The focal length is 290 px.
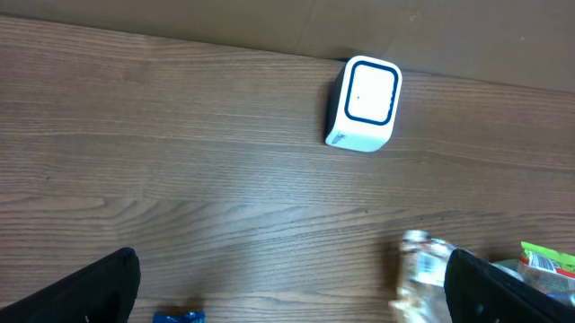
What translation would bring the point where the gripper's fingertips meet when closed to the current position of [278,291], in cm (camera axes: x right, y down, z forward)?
(-1.3, 14.4, 30.5)

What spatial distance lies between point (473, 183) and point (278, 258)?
1.211ft

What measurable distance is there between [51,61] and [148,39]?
13.5 cm

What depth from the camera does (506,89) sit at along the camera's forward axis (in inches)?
22.88

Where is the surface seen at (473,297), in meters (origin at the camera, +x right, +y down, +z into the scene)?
(0.043, 0.032, 0.068)

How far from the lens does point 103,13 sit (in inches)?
16.43

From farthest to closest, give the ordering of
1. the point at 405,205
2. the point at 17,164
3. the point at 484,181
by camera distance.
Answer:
1. the point at 484,181
2. the point at 405,205
3. the point at 17,164

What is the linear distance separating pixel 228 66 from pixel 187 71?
0.064m

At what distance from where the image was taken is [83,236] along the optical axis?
1.204ft

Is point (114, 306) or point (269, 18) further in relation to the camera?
point (269, 18)

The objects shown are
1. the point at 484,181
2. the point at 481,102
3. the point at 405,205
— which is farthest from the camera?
the point at 481,102

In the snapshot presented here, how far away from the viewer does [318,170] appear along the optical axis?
455 millimetres

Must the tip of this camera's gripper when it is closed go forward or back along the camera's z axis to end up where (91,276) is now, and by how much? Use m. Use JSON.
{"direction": "back", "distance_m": 0.028}

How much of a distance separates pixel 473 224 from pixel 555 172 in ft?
0.745

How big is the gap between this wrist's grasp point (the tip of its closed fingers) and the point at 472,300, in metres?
0.052

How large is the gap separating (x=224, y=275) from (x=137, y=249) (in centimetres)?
11.7

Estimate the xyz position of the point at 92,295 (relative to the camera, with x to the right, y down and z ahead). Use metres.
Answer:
(-0.045, 0.031, 0.067)

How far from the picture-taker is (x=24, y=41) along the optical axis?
0.410 meters

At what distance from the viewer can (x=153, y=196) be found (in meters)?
0.396

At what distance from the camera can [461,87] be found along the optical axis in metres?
0.557

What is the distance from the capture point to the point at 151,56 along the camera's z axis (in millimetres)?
443

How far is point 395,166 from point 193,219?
12.92 inches

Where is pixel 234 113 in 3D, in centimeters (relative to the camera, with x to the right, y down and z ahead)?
(-8.3, -7.5, 44.9)

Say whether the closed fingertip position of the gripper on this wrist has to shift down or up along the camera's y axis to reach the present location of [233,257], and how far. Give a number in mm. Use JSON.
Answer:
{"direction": "down", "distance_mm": 97}

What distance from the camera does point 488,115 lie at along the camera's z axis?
0.555 metres

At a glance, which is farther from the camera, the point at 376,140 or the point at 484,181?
the point at 484,181

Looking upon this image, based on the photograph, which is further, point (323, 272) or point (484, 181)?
point (484, 181)
